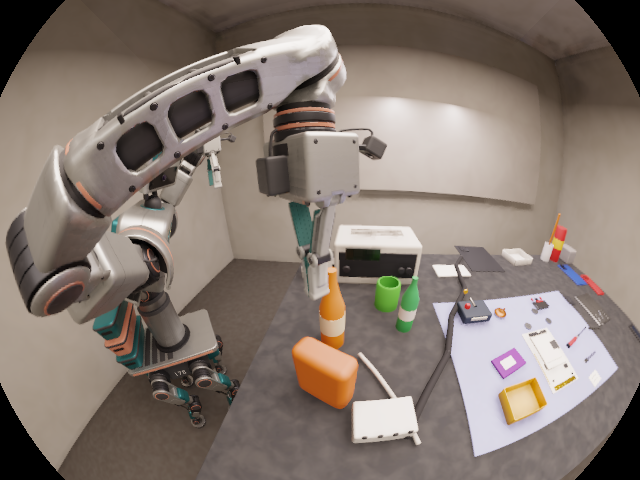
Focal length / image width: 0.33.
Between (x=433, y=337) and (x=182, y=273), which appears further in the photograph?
(x=182, y=273)

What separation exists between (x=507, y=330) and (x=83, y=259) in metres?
0.976

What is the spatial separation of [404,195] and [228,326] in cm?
207.2

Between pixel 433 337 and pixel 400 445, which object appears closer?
pixel 400 445

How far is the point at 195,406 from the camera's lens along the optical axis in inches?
26.03

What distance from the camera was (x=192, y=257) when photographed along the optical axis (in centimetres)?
189.9

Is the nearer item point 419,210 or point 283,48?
point 283,48

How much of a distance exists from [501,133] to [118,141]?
264.8 centimetres

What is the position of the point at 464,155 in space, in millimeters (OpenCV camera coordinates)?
(1427, -835, 1630)

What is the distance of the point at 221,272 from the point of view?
2.366 metres

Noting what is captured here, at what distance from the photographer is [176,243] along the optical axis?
1.670 meters

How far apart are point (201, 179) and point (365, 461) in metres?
2.455

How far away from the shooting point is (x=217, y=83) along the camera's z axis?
10.6 centimetres

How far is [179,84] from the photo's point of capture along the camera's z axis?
89 mm

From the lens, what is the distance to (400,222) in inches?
84.40

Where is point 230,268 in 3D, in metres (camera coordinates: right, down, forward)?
(-1.115, 0.355, 2.454)

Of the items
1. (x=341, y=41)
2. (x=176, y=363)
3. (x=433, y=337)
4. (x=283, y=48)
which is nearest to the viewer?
(x=283, y=48)

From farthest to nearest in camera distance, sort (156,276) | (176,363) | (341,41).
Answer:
(341,41)
(176,363)
(156,276)

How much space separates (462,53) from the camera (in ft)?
4.064

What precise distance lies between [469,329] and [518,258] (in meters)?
0.819

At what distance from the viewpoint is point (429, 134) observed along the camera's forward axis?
1.634m

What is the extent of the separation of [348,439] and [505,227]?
2798mm

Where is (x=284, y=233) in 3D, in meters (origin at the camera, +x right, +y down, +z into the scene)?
(-0.412, -0.076, 2.429)
